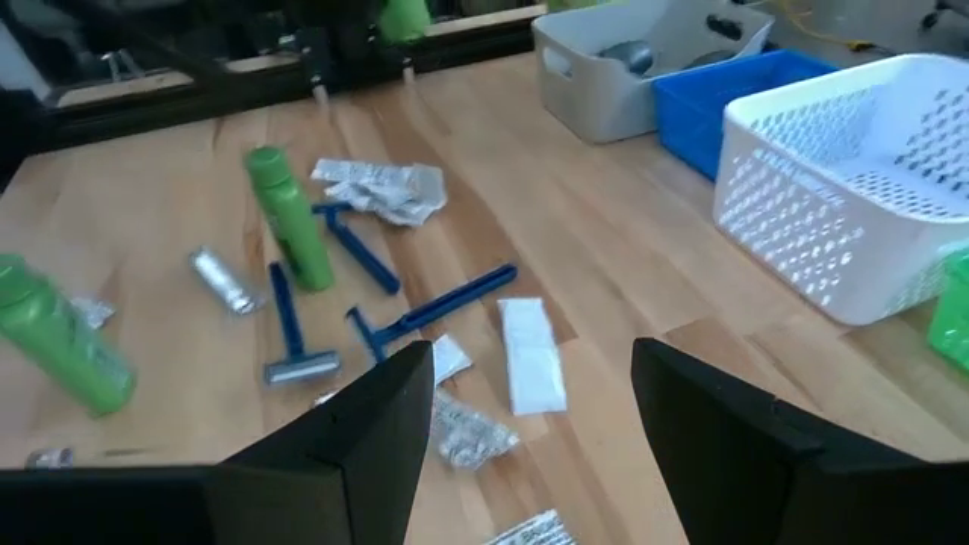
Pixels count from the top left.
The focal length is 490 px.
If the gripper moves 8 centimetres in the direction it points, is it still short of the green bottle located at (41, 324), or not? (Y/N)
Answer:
Y
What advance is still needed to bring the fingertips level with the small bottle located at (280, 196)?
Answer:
Looks like 18.9 centimetres.
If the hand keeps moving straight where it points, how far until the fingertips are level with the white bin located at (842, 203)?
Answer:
15.3 centimetres in the pointing direction.
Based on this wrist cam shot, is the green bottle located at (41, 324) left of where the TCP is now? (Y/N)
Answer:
Y
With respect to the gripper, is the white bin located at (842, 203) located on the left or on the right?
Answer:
Easy: right.
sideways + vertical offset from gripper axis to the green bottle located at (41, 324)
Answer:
The gripper should go 22.5 centimetres to the left and 4.8 centimetres down.
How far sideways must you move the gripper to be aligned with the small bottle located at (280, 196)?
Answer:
From here, 13.6 centimetres to the left.
